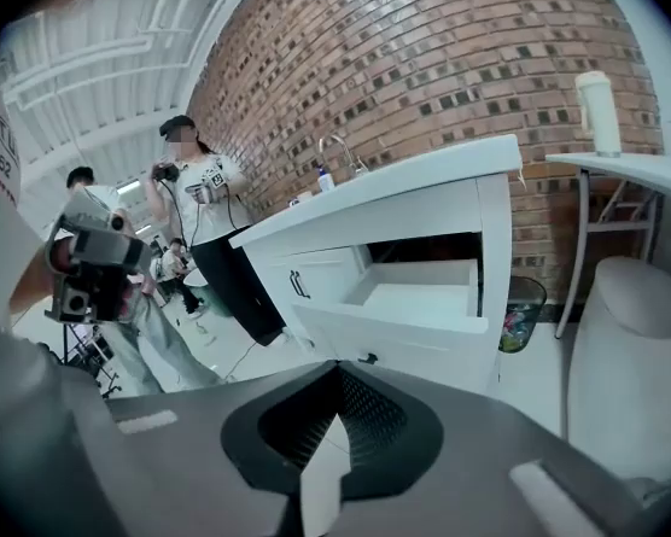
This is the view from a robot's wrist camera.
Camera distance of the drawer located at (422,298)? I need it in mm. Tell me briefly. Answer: The drawer located at (422,298) has a depth from the camera of 387 millimetres.
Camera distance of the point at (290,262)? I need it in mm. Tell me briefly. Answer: The point at (290,262) has a depth from the camera of 669 millimetres.
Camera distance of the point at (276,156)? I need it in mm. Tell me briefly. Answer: The point at (276,156) has a depth from the camera of 1112 millimetres.
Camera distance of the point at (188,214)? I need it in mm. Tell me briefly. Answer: The point at (188,214) has a depth from the camera of 877 millimetres.
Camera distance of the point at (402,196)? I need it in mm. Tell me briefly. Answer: The point at (402,196) has a depth from the camera of 319 millimetres.
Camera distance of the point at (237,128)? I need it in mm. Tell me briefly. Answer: The point at (237,128) has a depth from the camera of 1187 millimetres.
